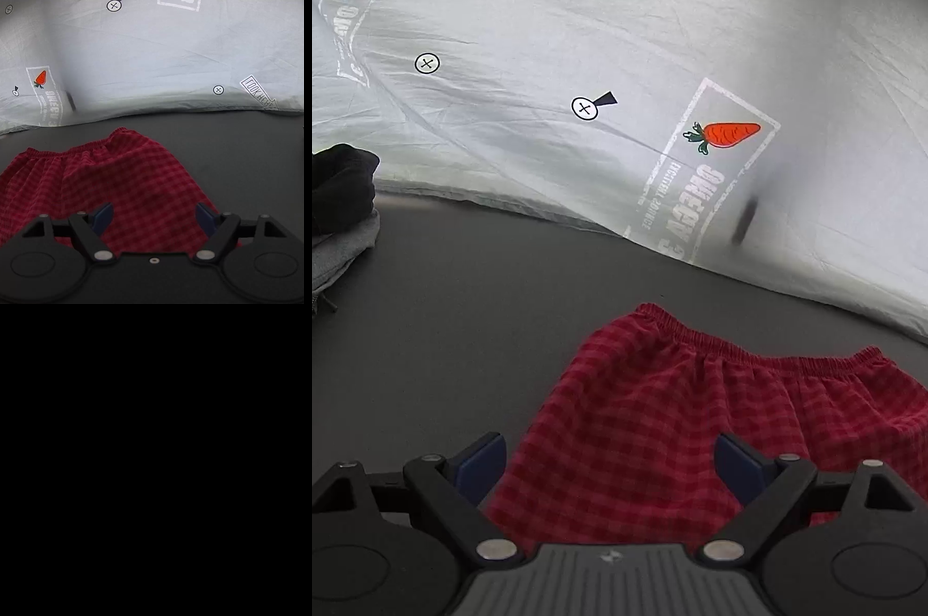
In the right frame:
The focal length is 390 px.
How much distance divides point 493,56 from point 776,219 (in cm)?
35.3

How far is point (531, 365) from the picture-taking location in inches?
11.62

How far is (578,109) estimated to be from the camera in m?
0.355

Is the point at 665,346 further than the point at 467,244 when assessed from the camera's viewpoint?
No

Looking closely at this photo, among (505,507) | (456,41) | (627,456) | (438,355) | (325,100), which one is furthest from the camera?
(325,100)

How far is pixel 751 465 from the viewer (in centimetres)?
11.1

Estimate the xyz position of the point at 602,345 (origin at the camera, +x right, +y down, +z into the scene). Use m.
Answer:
(-0.013, 0.027, 0.276)

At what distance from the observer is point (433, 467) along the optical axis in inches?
3.43

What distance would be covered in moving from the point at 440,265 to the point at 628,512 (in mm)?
297

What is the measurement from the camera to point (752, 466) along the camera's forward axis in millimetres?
109

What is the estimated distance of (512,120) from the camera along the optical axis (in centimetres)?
37.3

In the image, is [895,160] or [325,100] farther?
[325,100]

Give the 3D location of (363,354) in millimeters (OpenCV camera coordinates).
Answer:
(-215, 34, 268)

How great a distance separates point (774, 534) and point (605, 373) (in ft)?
0.672

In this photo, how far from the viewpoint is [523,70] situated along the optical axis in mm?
331

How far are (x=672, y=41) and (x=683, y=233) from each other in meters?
0.214

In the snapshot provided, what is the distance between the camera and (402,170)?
43.6cm

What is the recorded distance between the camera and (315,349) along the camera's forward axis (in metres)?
0.259

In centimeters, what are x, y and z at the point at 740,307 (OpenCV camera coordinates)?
(13.0, -0.2, 39.8)

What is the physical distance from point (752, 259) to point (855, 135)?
0.193 metres

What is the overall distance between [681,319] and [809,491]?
288mm

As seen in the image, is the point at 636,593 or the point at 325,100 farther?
the point at 325,100

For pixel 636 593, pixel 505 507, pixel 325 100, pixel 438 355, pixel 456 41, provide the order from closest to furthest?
pixel 636 593, pixel 505 507, pixel 438 355, pixel 456 41, pixel 325 100
